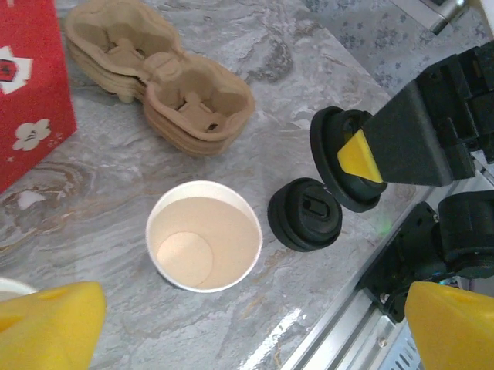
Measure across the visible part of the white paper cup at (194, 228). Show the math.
Physical size ~ 8.7 cm
Opposite edges: (162, 196), (243, 278)
Size in the image = sqrt((243 - 162)**2 + (278 - 196)**2) = 115 px
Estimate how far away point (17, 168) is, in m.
0.28
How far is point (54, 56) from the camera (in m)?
0.24
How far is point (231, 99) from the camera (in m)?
0.36
